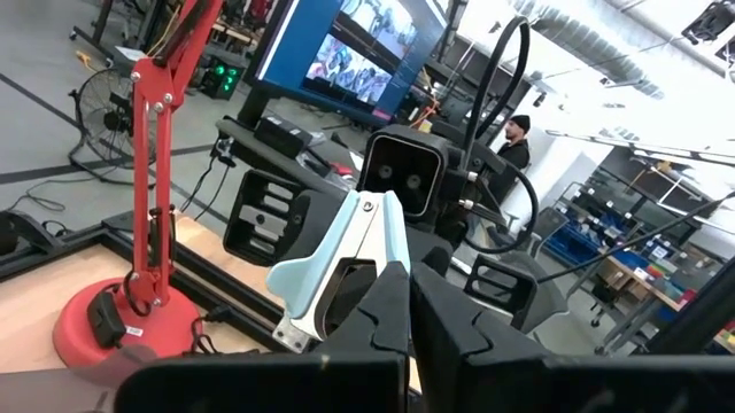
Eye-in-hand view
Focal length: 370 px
3D dist pixel x=660, y=172 to pixel x=667, y=301:
2.1 meters
pixel x=667, y=301 observed depth:
3.5 meters
depth diff pixel x=681, y=271 - pixel x=645, y=32:
0.6 meters
camera range to pixel x=288, y=172:
0.8 meters
